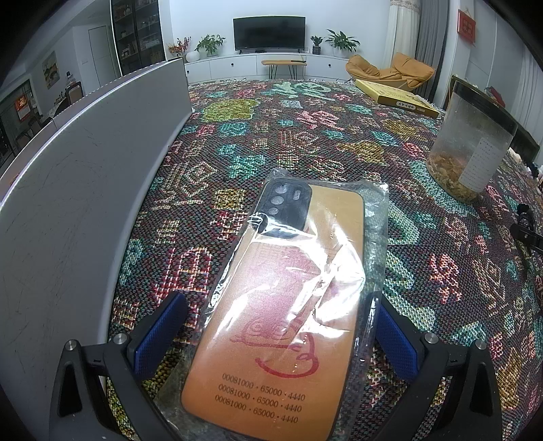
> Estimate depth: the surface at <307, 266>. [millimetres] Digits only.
105
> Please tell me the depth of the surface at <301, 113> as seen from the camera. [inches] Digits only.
10.4
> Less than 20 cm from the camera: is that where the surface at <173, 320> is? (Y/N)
Y
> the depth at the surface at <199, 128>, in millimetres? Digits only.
243
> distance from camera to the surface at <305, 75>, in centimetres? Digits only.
208.2
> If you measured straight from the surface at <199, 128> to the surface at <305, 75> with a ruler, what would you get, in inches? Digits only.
105.2
